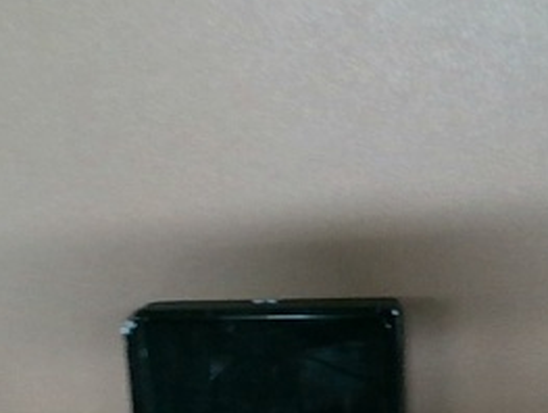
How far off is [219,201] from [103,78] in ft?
0.137

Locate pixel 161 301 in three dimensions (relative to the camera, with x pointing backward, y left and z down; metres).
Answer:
(-0.214, 0.030, 0.025)

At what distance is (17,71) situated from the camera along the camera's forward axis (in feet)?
0.702

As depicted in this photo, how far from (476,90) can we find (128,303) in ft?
0.340

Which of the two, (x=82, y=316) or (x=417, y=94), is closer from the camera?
(x=417, y=94)

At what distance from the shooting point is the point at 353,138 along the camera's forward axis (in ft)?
0.662

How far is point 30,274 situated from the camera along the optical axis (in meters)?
0.219

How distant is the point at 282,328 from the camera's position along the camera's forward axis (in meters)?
0.187

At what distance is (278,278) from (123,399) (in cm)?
5.5

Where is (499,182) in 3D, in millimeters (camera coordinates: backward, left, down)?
(-197, -55, -6)

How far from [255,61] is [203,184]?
1.29 inches

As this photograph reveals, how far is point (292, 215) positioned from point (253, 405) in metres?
0.049

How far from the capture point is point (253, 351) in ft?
0.620

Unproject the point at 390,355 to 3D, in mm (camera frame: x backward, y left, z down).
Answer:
(-184, -27, 34)

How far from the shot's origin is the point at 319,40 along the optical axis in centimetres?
20.1

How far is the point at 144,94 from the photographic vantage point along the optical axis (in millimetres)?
209

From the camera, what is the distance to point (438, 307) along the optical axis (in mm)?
202

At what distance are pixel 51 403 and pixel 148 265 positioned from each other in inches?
1.96

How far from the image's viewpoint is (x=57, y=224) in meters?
0.216
